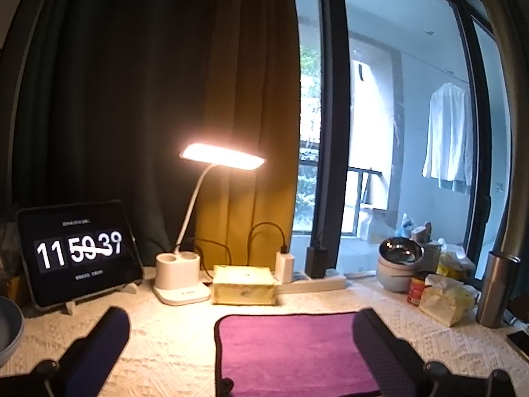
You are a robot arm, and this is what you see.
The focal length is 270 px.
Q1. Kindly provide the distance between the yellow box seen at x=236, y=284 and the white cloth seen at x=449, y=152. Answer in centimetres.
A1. 195.7 centimetres

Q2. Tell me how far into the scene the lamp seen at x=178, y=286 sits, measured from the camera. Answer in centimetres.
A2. 52.1 centimetres

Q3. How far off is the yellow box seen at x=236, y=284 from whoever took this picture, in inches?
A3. 19.4 inches

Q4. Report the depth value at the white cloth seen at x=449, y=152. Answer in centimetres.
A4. 145.8 centimetres

